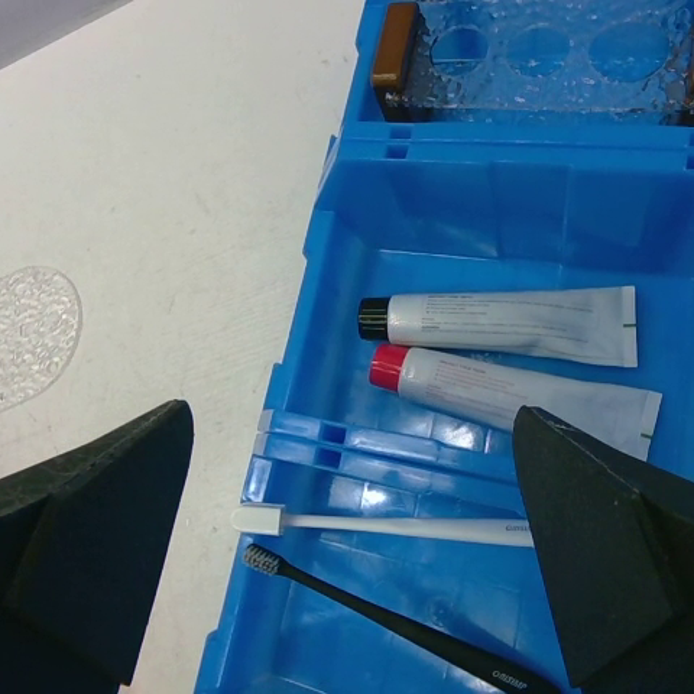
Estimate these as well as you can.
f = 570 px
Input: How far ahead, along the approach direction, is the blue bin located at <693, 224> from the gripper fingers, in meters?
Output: 0.140 m.
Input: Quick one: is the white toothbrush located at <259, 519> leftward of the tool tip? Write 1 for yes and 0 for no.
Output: 1
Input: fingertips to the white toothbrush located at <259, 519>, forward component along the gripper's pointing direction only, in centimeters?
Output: 3.8 cm.
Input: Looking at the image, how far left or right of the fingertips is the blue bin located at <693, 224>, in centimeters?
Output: 16.4 cm to the right.
